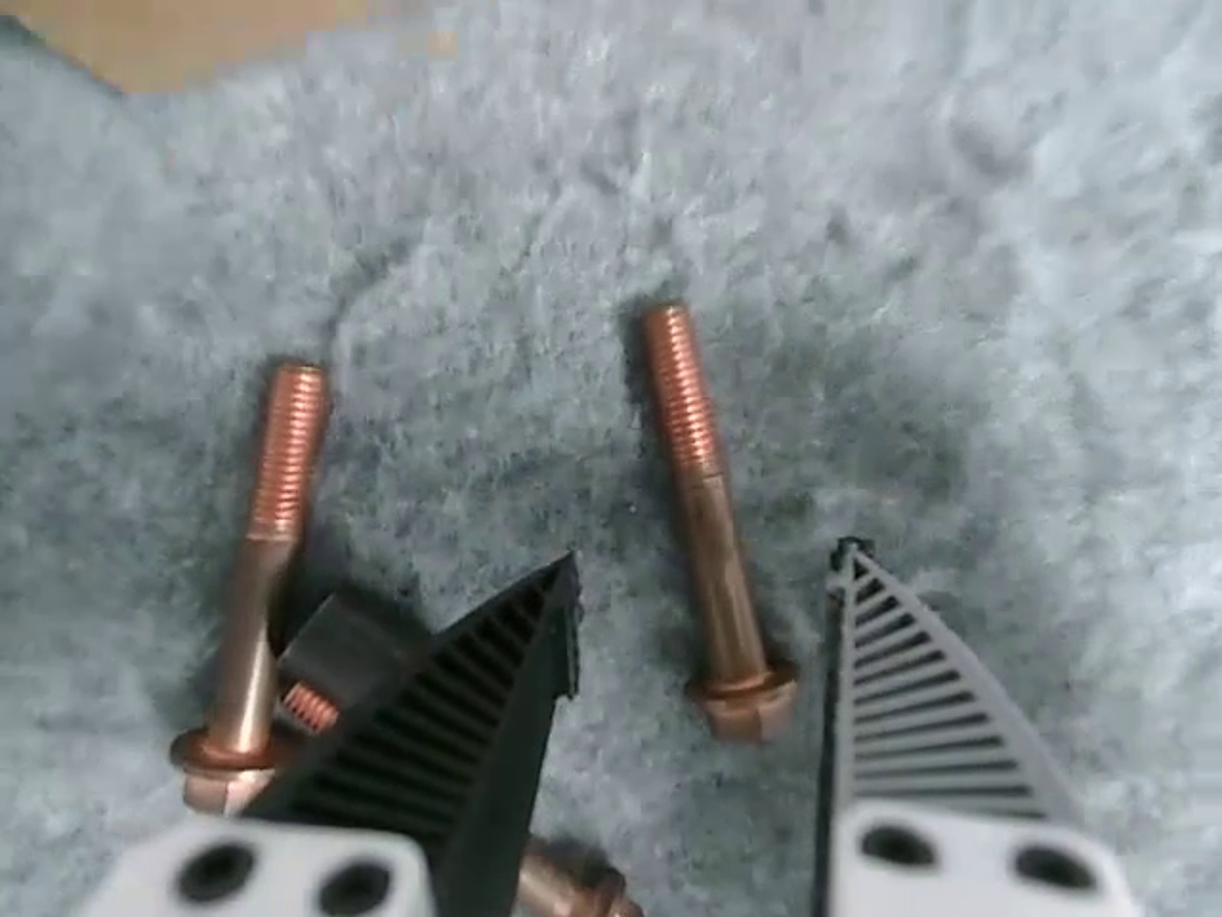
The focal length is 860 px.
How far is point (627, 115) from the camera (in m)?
0.149
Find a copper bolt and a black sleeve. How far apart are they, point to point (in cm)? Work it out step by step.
Copper bolt: at (711, 528), depth ≈ 14.5 cm
Black sleeve: at (344, 652), depth ≈ 13.7 cm
Offset across the image ≈ 6.2 cm
Depth offset = 14.5 − 13.7 = 0.8 cm
Straight-line distance = √(offset across the image² + depth offset²) = √(6.2² + 0.8²) = 6.3 cm
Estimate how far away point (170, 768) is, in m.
0.149
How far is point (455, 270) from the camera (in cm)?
14.8
